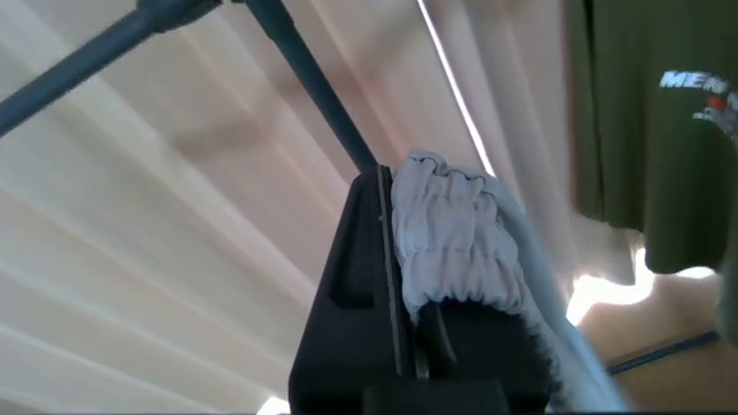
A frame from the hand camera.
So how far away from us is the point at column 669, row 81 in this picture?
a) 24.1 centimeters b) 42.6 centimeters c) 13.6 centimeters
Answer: b
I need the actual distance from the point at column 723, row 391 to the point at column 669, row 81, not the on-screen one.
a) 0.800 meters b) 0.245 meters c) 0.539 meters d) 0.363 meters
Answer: a
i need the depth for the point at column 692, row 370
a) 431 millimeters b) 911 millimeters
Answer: b
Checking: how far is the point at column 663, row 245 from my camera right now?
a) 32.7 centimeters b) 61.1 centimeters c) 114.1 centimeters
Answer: b
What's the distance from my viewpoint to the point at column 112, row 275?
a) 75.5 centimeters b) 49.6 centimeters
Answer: a
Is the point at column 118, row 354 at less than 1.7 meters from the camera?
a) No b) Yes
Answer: b
